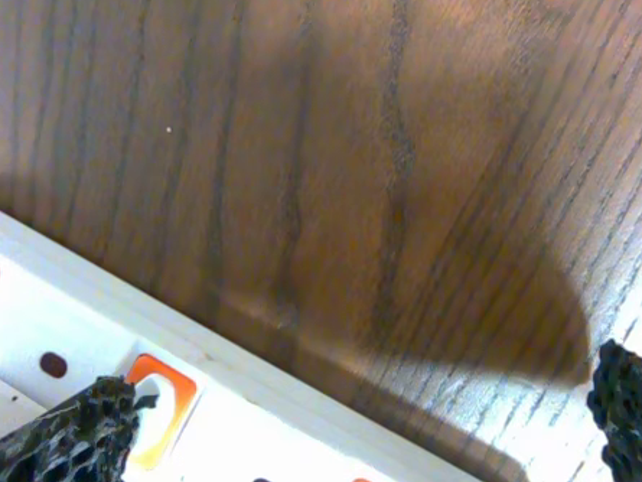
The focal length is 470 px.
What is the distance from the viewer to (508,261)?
0.101 metres

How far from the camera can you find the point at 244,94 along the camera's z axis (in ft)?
0.359

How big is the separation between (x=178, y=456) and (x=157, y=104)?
8.2 cm

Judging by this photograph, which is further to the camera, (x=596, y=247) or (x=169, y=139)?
(x=169, y=139)

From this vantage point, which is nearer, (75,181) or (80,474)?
(80,474)

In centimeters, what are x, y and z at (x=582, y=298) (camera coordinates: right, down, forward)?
(5.6, 1.2, 9.8)

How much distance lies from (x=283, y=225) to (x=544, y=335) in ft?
0.211

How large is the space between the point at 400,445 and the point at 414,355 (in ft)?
0.069

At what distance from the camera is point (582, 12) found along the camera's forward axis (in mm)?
88

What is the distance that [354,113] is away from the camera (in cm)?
10.4

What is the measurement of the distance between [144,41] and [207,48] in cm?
1.6

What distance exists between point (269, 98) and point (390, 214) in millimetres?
38

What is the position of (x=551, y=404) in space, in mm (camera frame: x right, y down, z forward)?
(52, 37, 104)

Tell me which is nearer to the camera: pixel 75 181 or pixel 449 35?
pixel 449 35

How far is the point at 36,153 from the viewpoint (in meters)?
0.126

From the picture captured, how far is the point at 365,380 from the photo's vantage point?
0.114 meters

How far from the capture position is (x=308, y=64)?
104 millimetres

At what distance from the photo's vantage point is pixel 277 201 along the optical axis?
112 mm

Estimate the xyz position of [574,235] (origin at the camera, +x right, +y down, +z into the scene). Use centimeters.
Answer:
(5.4, -0.1, 9.7)

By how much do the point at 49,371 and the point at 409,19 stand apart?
11.0 cm

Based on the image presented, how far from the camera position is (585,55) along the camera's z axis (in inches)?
3.54
